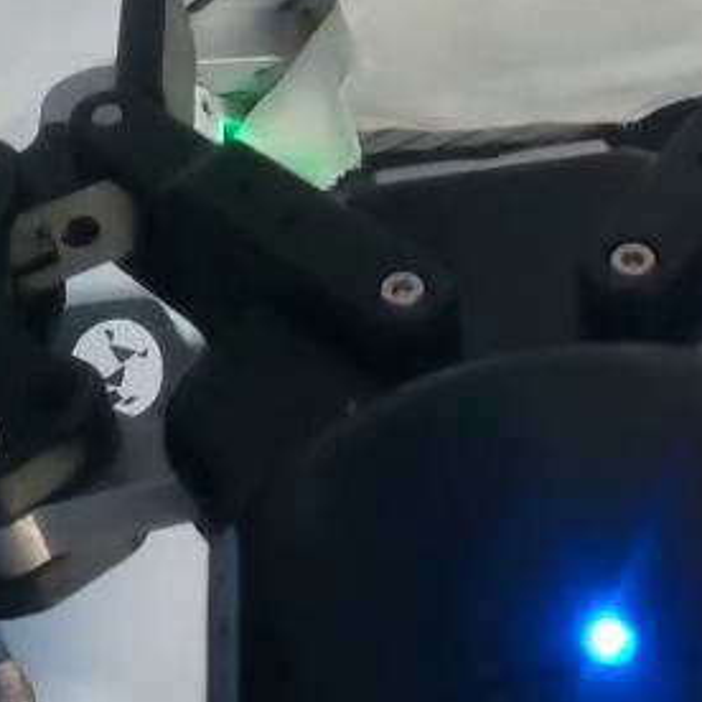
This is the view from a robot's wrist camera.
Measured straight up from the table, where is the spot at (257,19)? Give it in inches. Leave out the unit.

0.0

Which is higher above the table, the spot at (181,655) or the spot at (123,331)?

spot at (181,655)

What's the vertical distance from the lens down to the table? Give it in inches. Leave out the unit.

6.1

